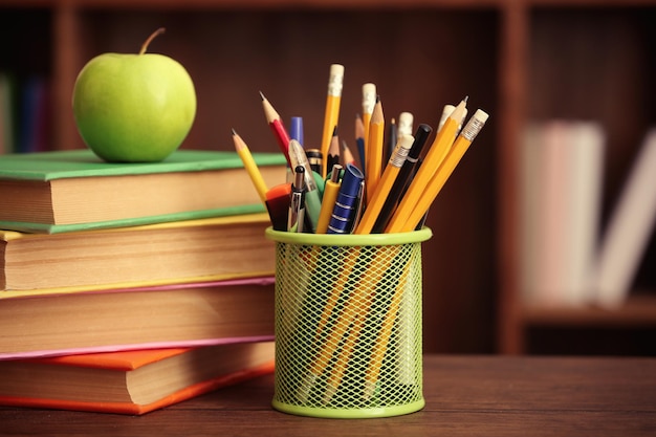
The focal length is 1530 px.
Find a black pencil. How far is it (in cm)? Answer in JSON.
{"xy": [402, 178], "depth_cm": 84.0}
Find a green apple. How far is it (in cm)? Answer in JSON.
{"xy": [134, 105], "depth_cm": 93.9}
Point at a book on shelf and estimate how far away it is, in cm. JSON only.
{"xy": [560, 210], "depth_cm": 171.1}
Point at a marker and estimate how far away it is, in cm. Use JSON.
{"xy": [309, 183], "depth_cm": 85.7}
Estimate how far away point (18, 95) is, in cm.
178.3
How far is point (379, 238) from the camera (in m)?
0.840
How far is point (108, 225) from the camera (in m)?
0.884
